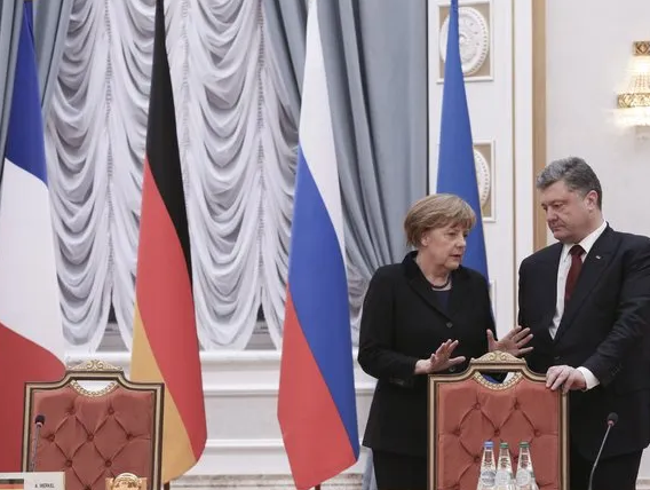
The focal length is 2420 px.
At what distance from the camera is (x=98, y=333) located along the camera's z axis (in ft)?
41.9

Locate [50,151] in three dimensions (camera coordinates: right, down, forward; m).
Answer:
(-1.45, -0.49, 12.81)

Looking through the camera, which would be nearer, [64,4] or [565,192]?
[565,192]

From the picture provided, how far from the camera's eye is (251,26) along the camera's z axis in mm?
12824

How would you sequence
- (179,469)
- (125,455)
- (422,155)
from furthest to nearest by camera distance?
(422,155) → (179,469) → (125,455)

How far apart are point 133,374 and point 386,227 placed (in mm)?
2454

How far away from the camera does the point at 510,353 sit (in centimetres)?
854

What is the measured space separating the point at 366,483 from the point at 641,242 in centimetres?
375

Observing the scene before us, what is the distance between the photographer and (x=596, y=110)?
40.1ft

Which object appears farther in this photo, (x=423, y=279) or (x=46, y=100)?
(x=46, y=100)

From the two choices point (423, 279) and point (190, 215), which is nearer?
point (423, 279)

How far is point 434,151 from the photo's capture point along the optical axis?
12.3 metres

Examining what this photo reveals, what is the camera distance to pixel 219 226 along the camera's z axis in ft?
42.0

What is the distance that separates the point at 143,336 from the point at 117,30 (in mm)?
3029

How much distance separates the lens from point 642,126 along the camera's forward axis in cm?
1211

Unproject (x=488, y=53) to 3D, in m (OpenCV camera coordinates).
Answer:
(0.82, -0.97, 12.20)

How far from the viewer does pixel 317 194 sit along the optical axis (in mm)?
10391

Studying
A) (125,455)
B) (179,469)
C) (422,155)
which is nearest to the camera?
(125,455)

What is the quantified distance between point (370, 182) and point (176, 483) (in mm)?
1846

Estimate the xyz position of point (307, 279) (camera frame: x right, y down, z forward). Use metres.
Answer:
(-0.07, 0.15, 10.16)

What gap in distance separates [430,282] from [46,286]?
9.02 feet

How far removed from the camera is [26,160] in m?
11.0

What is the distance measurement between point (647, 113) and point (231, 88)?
7.39 ft
